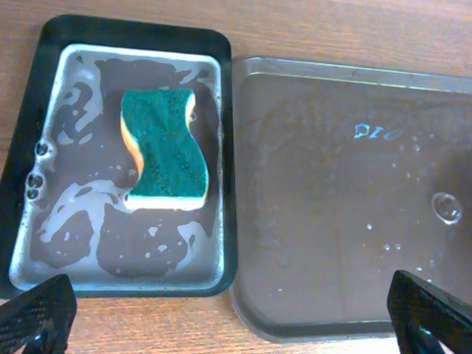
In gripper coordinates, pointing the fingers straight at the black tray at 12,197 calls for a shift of 18 cm to the left and 6 cm down.
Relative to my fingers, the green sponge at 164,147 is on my left.
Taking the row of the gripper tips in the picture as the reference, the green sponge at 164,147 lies above it.
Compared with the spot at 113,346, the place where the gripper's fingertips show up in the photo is higher.
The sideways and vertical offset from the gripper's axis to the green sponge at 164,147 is 6 cm to the left and 3 cm down.
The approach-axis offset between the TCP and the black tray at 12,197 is 16 cm.
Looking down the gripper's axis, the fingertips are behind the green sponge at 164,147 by 20 cm.
